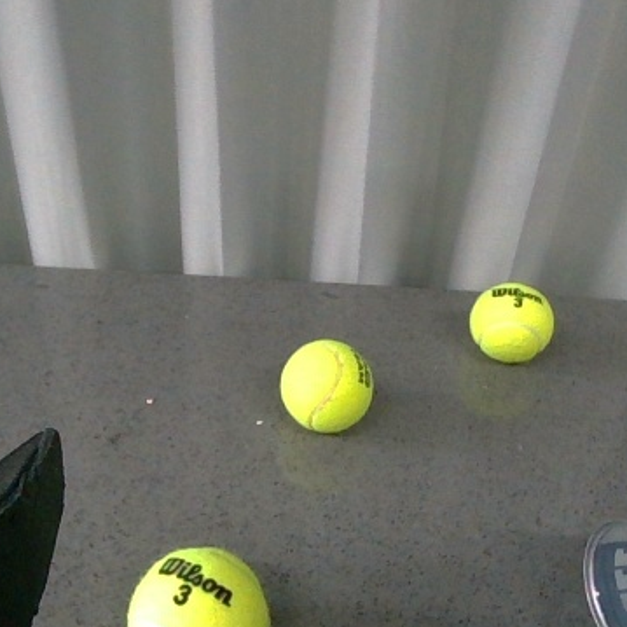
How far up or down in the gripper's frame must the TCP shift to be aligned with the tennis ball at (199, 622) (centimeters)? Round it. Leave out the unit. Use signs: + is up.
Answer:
-21
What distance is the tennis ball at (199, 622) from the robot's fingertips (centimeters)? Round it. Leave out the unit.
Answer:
25
